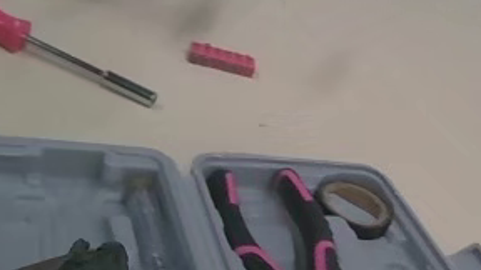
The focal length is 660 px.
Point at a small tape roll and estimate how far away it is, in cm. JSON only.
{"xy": [336, 194], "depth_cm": 36.6}
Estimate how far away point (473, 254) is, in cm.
33.5
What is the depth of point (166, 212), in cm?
29.7
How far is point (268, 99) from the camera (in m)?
0.45
